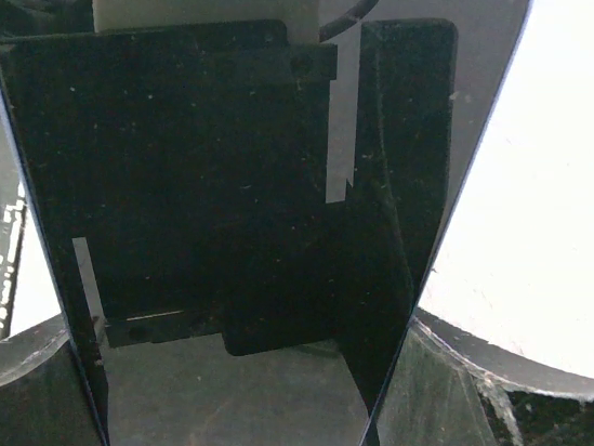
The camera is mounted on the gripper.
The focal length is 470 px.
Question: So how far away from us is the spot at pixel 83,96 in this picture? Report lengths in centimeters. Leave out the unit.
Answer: 6

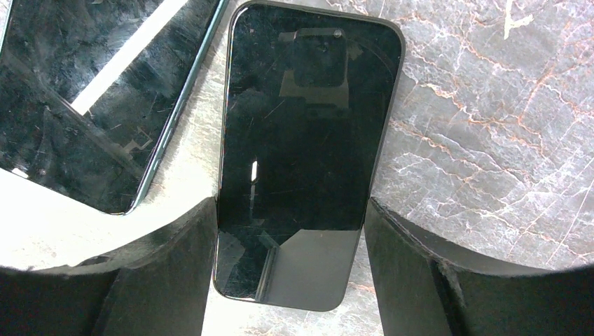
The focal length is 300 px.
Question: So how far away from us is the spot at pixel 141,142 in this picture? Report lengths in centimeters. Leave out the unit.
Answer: 14

